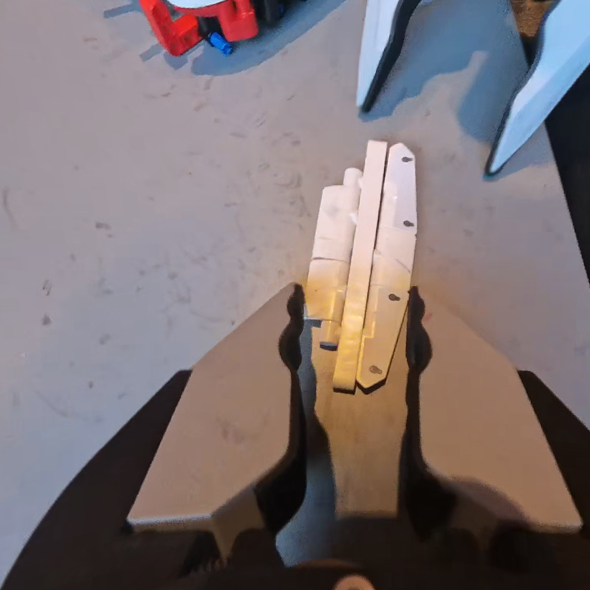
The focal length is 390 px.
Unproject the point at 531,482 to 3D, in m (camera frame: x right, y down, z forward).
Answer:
(0.041, 0.033, 0.060)

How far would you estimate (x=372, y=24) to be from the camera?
15.9 centimetres

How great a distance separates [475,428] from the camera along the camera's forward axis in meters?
0.072

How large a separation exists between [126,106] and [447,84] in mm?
144

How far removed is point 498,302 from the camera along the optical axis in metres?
0.143

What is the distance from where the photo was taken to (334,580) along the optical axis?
49mm

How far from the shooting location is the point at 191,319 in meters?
0.161

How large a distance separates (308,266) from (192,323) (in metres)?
0.050

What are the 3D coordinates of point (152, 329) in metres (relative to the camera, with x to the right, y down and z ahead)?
(-0.053, 0.015, 0.162)

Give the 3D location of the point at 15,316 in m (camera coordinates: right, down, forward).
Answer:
(-0.105, 0.010, 0.172)

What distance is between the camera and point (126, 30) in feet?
0.694

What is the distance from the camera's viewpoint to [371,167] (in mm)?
166

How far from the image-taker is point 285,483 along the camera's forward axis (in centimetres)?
6.9

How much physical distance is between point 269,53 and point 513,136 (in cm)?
11.8

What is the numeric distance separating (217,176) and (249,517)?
14.5 centimetres

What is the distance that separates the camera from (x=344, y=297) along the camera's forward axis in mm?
150

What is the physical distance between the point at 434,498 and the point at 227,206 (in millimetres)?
141
